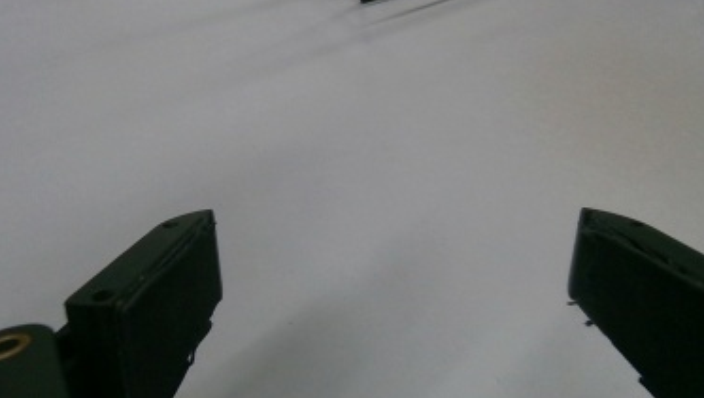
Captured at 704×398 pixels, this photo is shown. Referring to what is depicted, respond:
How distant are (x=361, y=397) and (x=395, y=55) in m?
0.20

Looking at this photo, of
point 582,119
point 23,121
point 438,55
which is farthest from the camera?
point 438,55

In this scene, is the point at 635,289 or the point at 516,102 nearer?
the point at 635,289

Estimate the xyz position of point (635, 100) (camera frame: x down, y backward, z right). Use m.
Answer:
(-0.060, -0.250, 0.174)

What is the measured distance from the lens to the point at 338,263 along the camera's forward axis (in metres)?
0.16

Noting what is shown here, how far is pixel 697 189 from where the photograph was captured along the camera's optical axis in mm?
207

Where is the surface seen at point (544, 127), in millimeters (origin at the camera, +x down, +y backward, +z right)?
(-39, -224, 105)

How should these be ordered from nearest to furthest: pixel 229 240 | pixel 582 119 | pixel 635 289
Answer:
pixel 635 289 → pixel 229 240 → pixel 582 119

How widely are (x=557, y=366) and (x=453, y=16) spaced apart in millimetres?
240

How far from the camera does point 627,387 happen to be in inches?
5.51

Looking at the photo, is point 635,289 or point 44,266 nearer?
point 635,289

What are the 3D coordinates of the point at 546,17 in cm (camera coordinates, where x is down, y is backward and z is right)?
(-13.5, -30.5, 14.5)

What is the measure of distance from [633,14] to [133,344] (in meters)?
0.41

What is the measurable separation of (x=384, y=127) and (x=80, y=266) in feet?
0.47

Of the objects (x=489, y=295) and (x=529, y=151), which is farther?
(x=529, y=151)

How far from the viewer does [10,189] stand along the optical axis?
0.530ft

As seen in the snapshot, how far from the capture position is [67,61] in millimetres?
214

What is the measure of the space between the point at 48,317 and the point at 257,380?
7.2 centimetres

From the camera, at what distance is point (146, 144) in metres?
0.18

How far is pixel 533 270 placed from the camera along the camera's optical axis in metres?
0.17

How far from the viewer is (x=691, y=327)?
6.4 cm

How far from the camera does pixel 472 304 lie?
0.15 m

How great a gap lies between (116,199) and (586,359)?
0.19 meters
